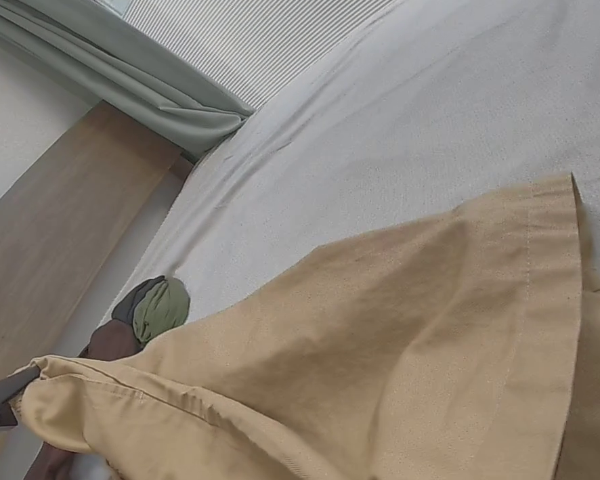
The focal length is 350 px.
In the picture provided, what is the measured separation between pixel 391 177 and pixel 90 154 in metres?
1.191

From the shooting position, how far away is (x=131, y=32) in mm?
1077

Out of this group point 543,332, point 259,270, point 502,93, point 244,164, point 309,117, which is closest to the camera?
point 543,332

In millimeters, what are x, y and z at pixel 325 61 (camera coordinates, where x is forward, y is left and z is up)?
(960, -78, 491)

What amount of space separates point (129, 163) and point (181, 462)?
1268 mm

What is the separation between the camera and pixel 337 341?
16.6cm

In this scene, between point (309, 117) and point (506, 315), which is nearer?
point (506, 315)

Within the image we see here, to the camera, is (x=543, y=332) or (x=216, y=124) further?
(x=216, y=124)

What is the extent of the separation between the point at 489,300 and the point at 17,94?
1.594 meters

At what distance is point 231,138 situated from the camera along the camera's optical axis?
123.3cm

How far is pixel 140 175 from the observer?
4.103ft

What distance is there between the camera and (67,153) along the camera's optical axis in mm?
1081

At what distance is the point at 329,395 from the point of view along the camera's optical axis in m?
0.160

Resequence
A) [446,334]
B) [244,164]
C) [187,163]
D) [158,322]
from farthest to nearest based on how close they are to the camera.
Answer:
1. [187,163]
2. [244,164]
3. [158,322]
4. [446,334]

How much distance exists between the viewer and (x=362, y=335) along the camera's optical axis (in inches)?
6.26

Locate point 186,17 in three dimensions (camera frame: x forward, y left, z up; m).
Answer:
(1.179, 0.373, 0.824)

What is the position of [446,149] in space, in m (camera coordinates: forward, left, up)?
(0.277, -0.115, 0.074)

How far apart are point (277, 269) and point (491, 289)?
0.241 metres

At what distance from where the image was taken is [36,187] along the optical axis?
3.138 feet

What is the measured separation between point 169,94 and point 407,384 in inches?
52.65

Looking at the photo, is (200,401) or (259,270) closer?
(200,401)

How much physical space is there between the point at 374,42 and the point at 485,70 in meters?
0.465

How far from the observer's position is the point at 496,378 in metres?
0.099
